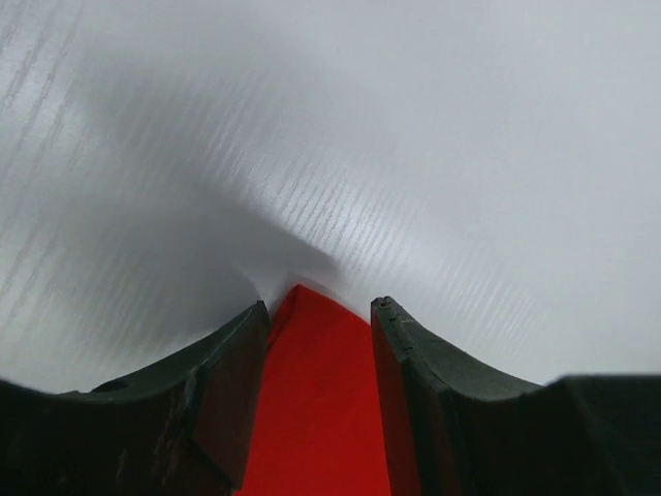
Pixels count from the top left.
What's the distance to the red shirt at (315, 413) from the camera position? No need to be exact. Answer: 0.18 m
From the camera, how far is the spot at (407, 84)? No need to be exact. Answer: 0.15 m
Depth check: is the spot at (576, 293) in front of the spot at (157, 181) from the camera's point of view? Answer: nope
